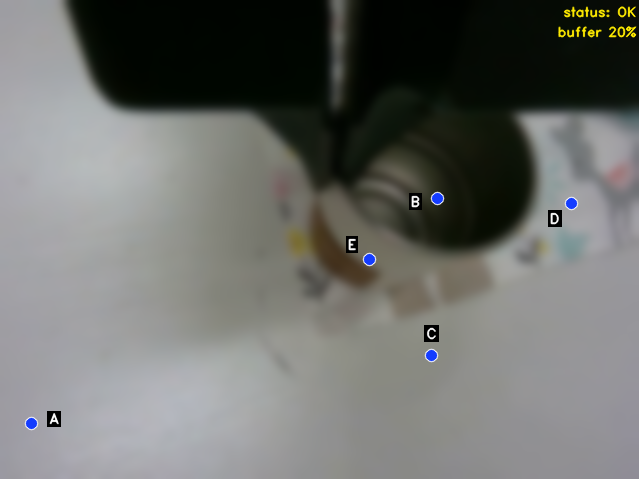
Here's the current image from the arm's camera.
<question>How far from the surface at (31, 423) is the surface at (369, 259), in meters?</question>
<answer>0.155</answer>
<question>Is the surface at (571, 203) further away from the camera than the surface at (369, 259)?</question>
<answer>Yes</answer>
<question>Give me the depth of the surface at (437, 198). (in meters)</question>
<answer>0.191</answer>
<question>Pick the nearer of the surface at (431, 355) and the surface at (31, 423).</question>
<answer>surface at (31, 423)</answer>
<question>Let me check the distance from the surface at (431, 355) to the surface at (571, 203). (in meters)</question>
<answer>0.140</answer>
